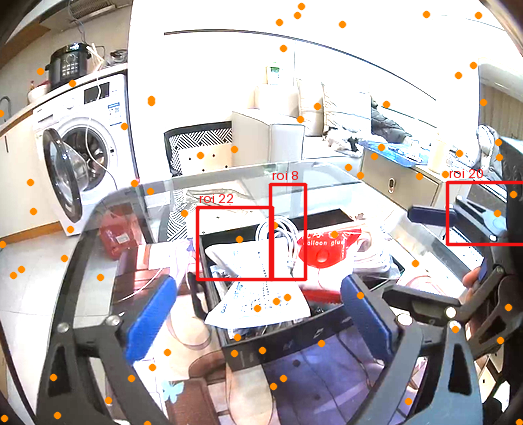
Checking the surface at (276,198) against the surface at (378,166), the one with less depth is the surface at (276,198).
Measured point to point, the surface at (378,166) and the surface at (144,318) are 944 millimeters apart.
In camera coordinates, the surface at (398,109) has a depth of 1734 millimeters.
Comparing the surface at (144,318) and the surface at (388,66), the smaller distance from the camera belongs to the surface at (144,318).
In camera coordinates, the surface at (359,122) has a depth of 1282 millimeters.
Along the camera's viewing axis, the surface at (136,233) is 315 millimeters out.
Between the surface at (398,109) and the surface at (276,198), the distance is 2270 millimeters.
